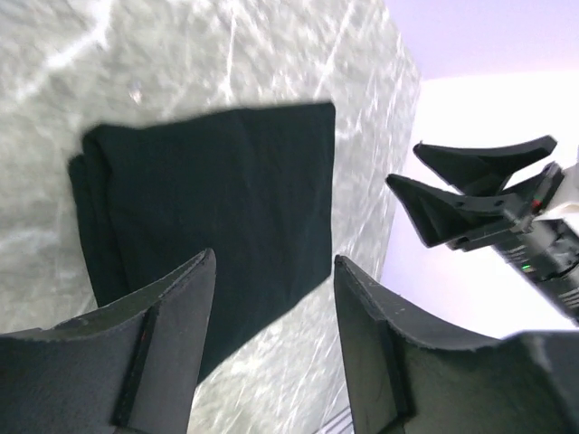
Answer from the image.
Which one is closer to the lens, point column 507, row 21 or point column 278, row 319, in this image?
A. point column 278, row 319
B. point column 507, row 21
=> A. point column 278, row 319
Which one is closer to the lens, point column 397, row 183 or point column 378, row 263, in this image?
A. point column 378, row 263
B. point column 397, row 183
=> B. point column 397, row 183
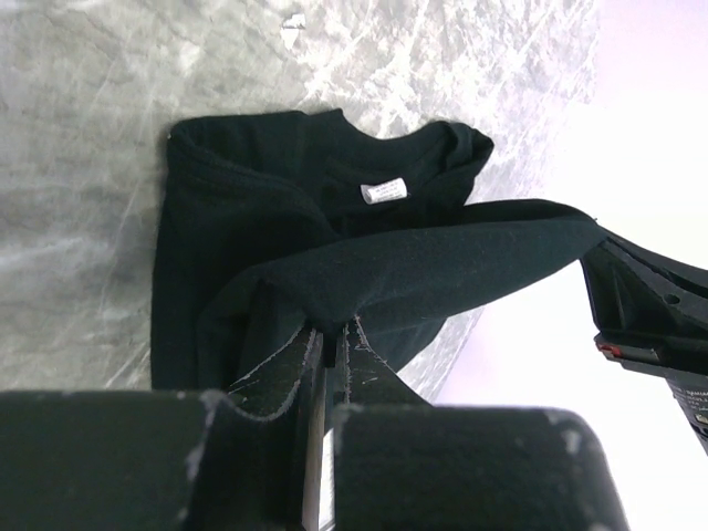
Which one is closer to the lens, point column 678, row 153 or point column 243, row 209, in this image?
A. point column 243, row 209
B. point column 678, row 153
=> A. point column 243, row 209
Which one is closer to the lens, point column 162, row 500 or point column 688, row 279, in this image?
A. point column 162, row 500
B. point column 688, row 279
=> A. point column 162, row 500
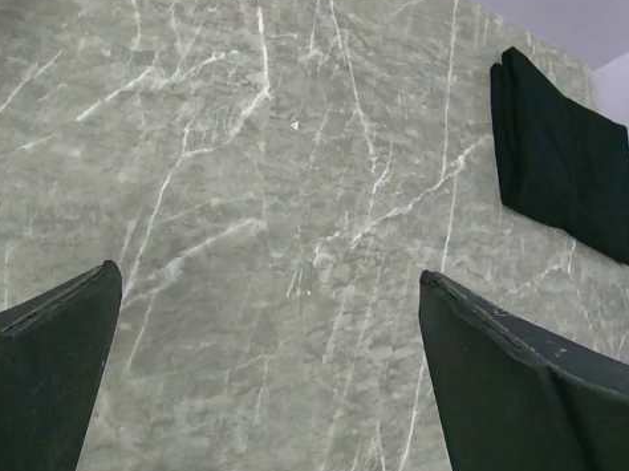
Which one is closer to the lens, point column 362, row 242 or point column 611, row 147, in this image?
A. point column 611, row 147
B. point column 362, row 242
=> B. point column 362, row 242
Which one is closer to the lens, point column 167, row 259 or point column 492, row 114, in this image?
A. point column 167, row 259
B. point column 492, row 114
=> A. point column 167, row 259
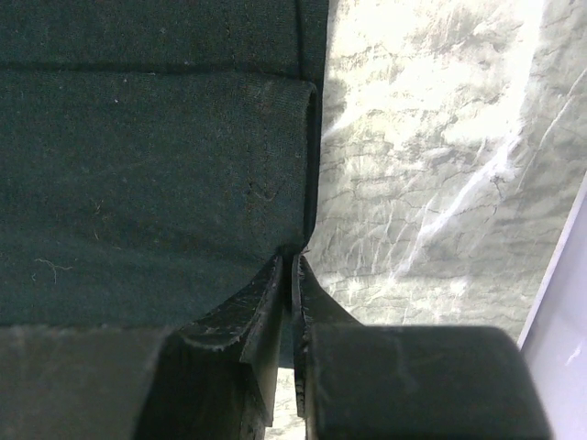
Which one is closer to the lens, point column 398, row 215 or point column 231, row 39, in this image?
A. point column 231, row 39
B. point column 398, row 215
=> A. point column 231, row 39
Which one is closer to the lens, point column 390, row 264 or point column 290, row 416, in this image?
A. point column 290, row 416
B. point column 390, row 264
=> B. point column 390, row 264
